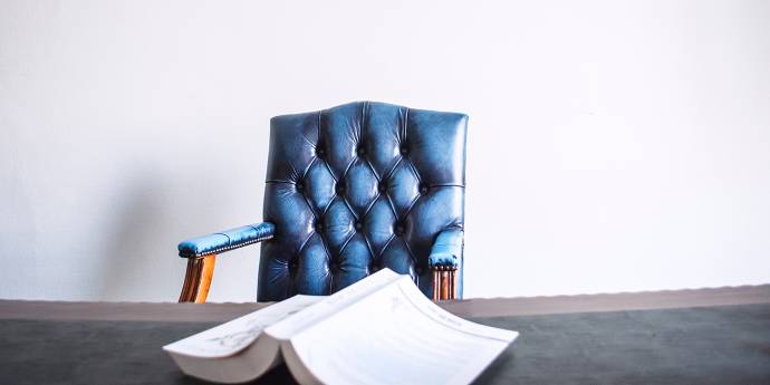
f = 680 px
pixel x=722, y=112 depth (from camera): 238.6 centimeters.
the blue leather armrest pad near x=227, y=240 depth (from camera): 158.9 centimeters.
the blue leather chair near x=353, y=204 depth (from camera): 180.1 centimeters.
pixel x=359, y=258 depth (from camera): 175.8 centimeters.
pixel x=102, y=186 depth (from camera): 230.3 centimeters.
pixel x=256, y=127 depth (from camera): 229.5 centimeters.
